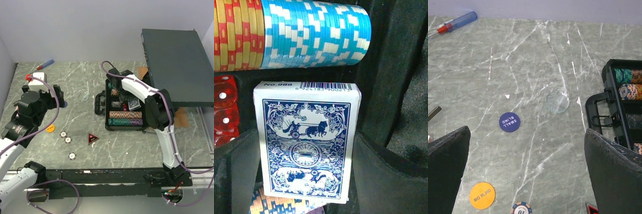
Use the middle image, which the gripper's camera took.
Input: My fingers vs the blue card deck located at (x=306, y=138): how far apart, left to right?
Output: 0.1 cm right
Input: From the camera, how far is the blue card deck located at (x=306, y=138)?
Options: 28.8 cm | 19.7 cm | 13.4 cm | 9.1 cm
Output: 13.4 cm
